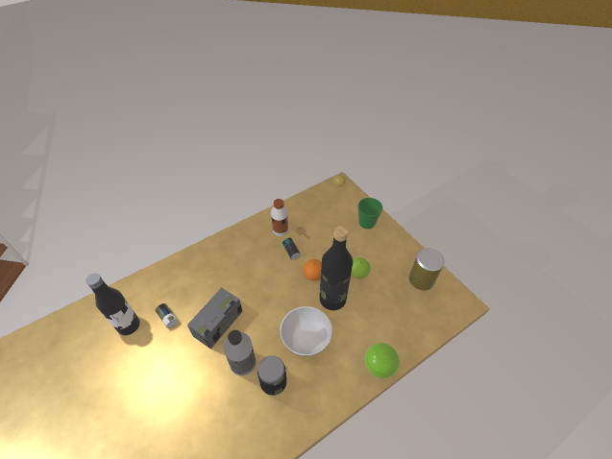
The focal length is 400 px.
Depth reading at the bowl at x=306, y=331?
41.4 in
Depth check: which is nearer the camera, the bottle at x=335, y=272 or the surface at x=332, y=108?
The bottle at x=335, y=272
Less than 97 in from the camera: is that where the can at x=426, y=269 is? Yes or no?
Yes
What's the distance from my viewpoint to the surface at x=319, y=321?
41.7 in
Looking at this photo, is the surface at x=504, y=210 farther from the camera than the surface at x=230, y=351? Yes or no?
Yes
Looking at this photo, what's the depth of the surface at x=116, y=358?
39.7 in
